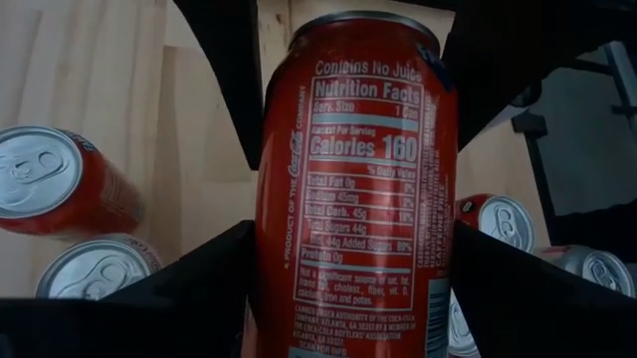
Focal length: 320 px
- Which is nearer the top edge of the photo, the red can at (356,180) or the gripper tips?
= the red can at (356,180)
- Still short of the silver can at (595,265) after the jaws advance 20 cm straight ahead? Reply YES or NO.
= NO
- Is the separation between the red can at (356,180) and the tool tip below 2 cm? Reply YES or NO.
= NO
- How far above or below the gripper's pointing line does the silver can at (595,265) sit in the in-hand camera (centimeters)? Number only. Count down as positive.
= 10.6
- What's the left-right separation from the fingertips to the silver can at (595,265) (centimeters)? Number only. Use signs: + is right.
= 22.7
